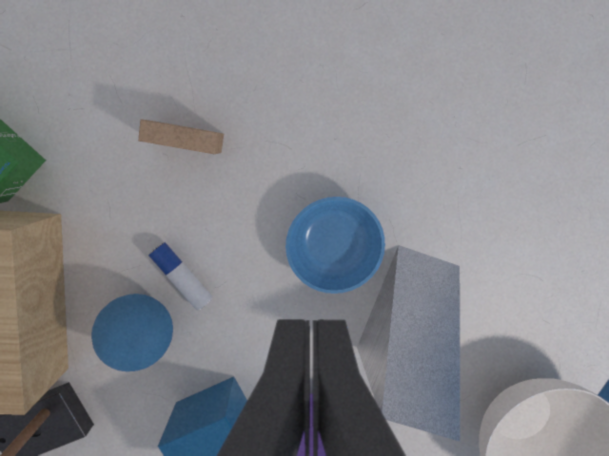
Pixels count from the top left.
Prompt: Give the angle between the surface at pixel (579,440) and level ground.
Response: 53°

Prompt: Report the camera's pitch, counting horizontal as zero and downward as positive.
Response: 78°

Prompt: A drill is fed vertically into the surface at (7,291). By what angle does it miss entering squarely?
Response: 0°

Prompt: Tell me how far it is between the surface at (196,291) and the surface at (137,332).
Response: 5.9 cm

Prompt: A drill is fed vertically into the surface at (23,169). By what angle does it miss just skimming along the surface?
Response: 0°

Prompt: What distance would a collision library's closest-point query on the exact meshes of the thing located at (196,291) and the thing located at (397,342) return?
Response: 14.4 cm

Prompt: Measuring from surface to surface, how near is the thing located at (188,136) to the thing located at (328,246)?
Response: 8.1 cm

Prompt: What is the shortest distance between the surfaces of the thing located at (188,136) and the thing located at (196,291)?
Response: 8.4 cm

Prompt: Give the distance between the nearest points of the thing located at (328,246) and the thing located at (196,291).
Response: 7.9 cm

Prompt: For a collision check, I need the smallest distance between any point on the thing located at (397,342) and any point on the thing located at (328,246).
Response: 1.9 cm

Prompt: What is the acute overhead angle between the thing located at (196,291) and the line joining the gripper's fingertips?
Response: 53°

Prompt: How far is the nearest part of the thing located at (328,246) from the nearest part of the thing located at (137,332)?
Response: 11.2 cm

